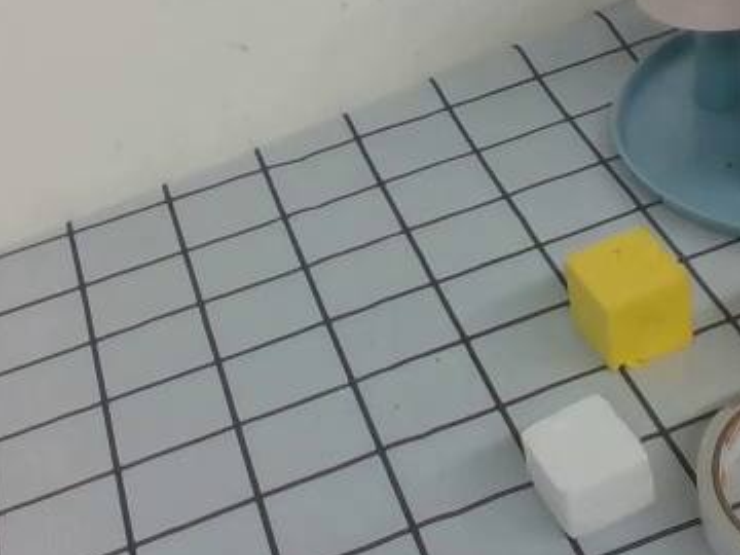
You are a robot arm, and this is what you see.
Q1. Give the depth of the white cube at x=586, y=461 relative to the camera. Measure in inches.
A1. roughly 16.2in

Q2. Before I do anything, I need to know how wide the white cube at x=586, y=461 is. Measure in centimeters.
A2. roughly 3.7cm

